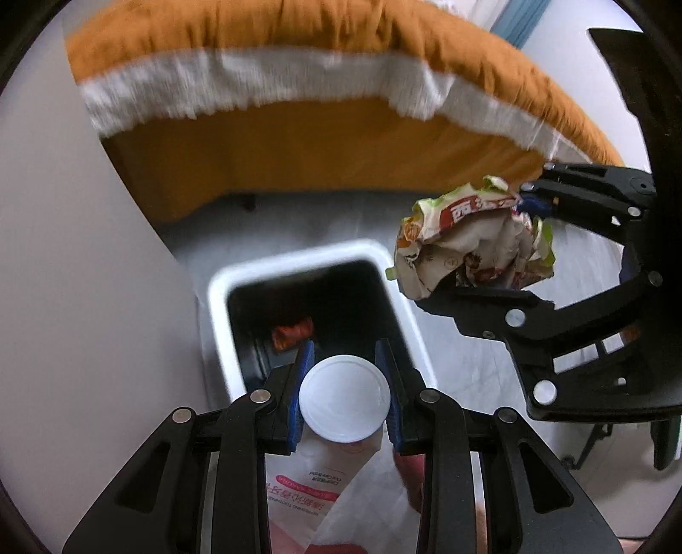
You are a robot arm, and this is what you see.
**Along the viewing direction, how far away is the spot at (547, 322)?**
6.4 cm from the camera.

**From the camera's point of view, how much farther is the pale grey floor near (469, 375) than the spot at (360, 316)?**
That's about 19.6 cm.

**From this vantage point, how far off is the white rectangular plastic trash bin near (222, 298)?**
Maybe 25.6 cm.

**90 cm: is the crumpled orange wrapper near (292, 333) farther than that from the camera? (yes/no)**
no

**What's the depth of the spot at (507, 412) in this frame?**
Looks like 6.2 cm.

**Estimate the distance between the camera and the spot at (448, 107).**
Close to 34.8 cm.

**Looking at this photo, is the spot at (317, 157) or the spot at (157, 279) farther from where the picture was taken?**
The spot at (317, 157) is the farther one.

